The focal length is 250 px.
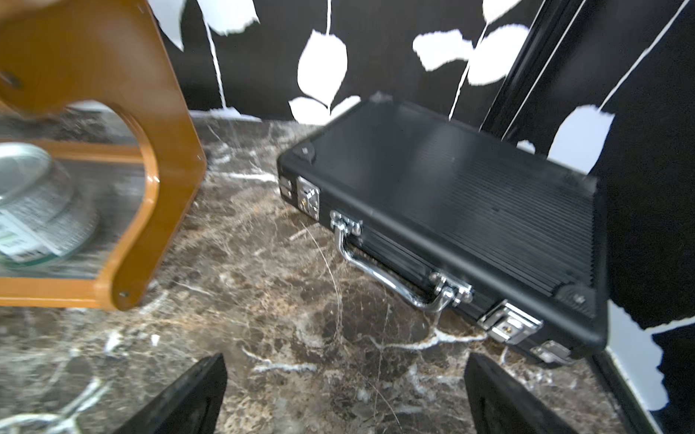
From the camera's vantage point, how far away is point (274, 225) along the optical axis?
0.275m

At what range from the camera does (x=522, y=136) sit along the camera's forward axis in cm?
40.8

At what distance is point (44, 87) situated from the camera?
13.5 cm

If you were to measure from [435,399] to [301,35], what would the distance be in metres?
0.420

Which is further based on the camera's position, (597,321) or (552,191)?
(552,191)

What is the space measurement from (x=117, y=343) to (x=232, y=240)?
114 millimetres

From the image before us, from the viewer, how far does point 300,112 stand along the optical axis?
1.402 feet

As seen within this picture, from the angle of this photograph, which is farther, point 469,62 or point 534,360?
point 469,62

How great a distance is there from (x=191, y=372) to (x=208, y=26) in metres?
0.415

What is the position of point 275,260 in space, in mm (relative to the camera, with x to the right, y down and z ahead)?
(-73, 41, 247)

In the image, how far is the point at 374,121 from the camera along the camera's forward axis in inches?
12.14

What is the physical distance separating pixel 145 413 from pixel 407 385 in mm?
177

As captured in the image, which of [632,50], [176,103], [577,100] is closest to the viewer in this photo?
[176,103]

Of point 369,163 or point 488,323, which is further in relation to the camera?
point 369,163

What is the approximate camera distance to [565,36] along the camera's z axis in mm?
336

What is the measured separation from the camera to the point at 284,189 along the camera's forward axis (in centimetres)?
27.2

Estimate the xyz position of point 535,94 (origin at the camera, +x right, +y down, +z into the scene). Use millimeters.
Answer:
(277, -170, 381)

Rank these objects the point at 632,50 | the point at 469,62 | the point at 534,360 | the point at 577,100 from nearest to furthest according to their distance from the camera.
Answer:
the point at 534,360, the point at 632,50, the point at 577,100, the point at 469,62

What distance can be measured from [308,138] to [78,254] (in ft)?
0.768

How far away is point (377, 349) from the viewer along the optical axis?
20.4 cm

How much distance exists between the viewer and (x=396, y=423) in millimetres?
174

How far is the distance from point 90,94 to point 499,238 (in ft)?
1.018

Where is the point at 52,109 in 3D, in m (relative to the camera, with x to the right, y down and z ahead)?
(-0.169, -0.057, 0.139)
